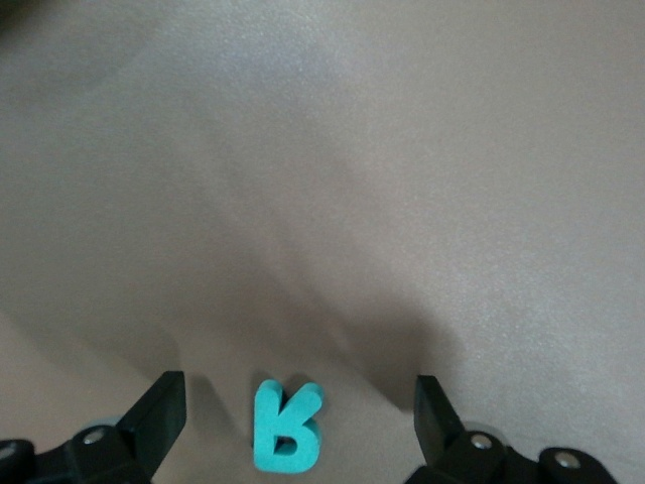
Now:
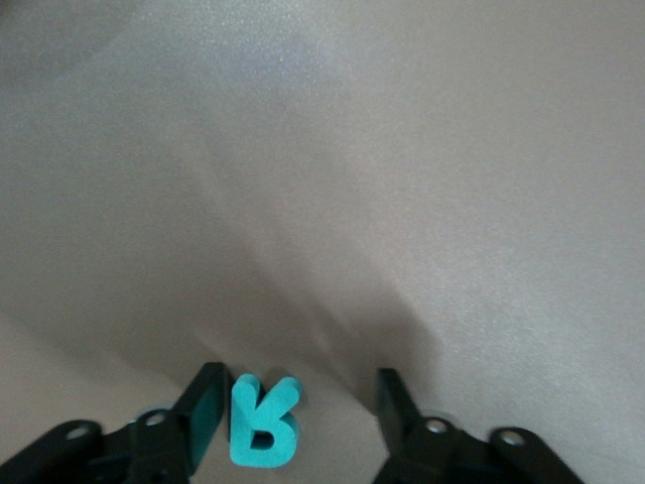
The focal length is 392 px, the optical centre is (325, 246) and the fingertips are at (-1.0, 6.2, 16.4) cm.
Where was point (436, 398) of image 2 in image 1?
[459, 404]
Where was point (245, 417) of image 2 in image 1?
[268, 423]
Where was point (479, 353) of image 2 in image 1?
[502, 358]
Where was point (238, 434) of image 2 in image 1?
[261, 439]
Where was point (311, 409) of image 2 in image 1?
[333, 415]
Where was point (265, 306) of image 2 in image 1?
[286, 312]
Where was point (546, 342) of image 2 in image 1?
[571, 347]
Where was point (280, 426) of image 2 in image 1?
[303, 431]
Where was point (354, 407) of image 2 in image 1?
[376, 413]
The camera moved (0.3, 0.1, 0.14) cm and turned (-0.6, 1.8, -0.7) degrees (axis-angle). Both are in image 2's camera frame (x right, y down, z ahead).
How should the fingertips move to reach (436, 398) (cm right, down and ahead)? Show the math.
In image 1: (459, 404)
Lens distortion: small
Without the rotation = (459, 404) rotated by (0.6, -1.8, 0.7) degrees = (443, 399)
Parallax in x = 443 - 436 = 7 px, too small to triangulate
Depth ≈ 14.9 cm
Right of the camera = (x - centre x) × depth / focal length = (436 - 325) × 14.9 / 392 = 4.2 cm
Down from the camera = (y - centre y) × depth / focal length = (398 - 246) × 14.9 / 392 = 5.8 cm
Offset = (right, down, depth) - fingertips = (4.2, 5.8, 14.9) - (-1.0, 6.2, 16.4) = (5.2, -0.4, -1.5) cm
If I closed now, would that point be between the fingertips? no
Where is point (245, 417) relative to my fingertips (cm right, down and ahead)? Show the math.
In image 1: (268, 423)
Lens distortion: small
Without the rotation = (268, 423) rotated by (0.6, -1.8, 0.7) degrees = (254, 418)
Parallax in x = 254 - 245 = 9 px, too small to triangulate
Depth ≈ 14.5 cm
Right of the camera = (x - centre x) × depth / focal length = (245 - 325) × 14.5 / 392 = -3.0 cm
Down from the camera = (y - centre y) × depth / focal length = (417 - 246) × 14.5 / 392 = 6.3 cm
Offset = (right, down, depth) - fingertips = (-3.0, 6.3, 14.5) - (-1.0, 6.2, 16.4) = (-2.0, 0.1, -1.9) cm
If I closed now, would that point be between the fingertips? yes
